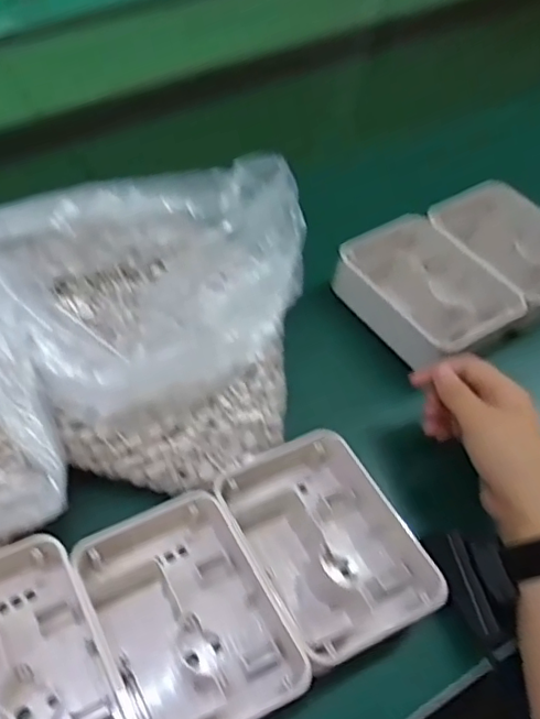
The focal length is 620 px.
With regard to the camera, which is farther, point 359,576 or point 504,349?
point 504,349

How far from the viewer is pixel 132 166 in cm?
82.8

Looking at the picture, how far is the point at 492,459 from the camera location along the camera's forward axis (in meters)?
0.409

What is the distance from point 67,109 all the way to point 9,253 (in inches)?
17.23

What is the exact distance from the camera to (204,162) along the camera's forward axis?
82.5 centimetres

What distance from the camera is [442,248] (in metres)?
0.576

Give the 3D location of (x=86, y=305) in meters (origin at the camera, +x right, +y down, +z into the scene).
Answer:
(-0.143, -0.042, 0.467)

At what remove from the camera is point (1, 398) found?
13.53 inches

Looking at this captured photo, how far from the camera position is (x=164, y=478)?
40.3 cm

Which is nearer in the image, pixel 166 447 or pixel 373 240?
pixel 166 447

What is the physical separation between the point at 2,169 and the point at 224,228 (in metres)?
0.495

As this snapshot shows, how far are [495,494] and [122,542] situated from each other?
9.29 inches

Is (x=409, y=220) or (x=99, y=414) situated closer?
(x=99, y=414)

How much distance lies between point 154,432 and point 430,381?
0.646ft

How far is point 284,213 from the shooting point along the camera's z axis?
484 mm

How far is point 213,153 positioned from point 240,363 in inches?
19.48

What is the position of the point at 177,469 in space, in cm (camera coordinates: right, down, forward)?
(-6.2, 7.3, 40.2)

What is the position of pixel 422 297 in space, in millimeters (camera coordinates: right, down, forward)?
(123, -50, 543)

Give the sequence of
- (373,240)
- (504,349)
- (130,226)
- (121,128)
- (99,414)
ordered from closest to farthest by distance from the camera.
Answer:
(99,414) → (130,226) → (373,240) → (504,349) → (121,128)

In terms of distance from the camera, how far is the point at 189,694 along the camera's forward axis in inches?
13.63

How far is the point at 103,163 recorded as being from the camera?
0.826m

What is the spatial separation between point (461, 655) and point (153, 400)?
248 mm

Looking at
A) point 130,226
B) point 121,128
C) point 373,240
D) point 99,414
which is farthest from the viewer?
point 121,128
